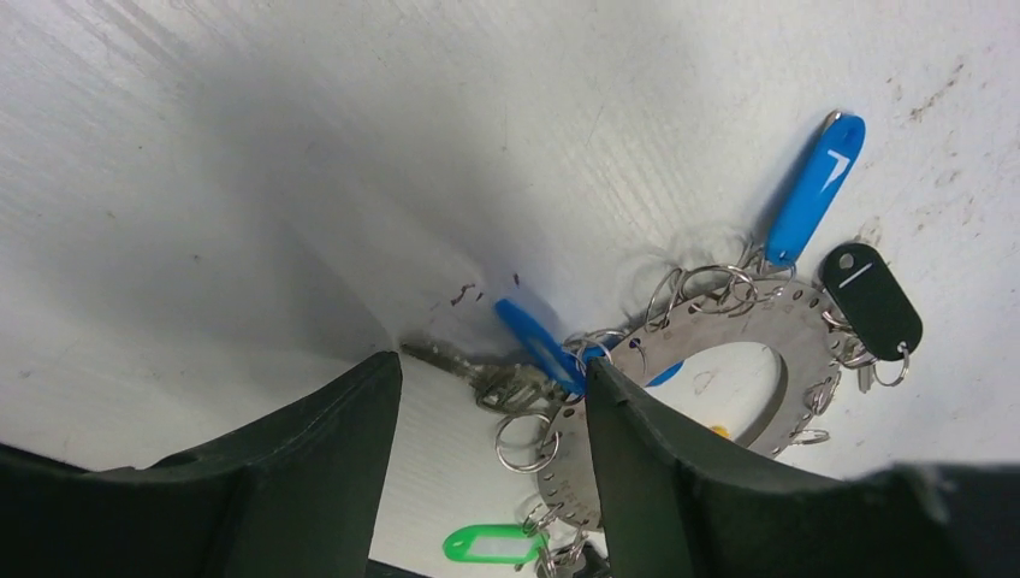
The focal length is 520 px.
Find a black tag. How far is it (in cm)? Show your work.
Position in the image: (869, 300)
Edge pixels: (844, 319), (898, 283)
Apparent size = √((898 - 844)² + (319 - 283)²) = 65 px
Real size ≈ 2.3 cm
Depth = focal length · real size / apparent size = 520 · 2.3 / 65 = 18.4 cm
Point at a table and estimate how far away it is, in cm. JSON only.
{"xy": [241, 181], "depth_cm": 11.2}
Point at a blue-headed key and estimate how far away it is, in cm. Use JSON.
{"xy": [537, 349], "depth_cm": 16.3}
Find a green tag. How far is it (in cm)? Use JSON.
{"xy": [491, 546], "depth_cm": 22.7}
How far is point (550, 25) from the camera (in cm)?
11.3
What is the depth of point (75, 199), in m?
0.104
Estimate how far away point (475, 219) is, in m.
0.135
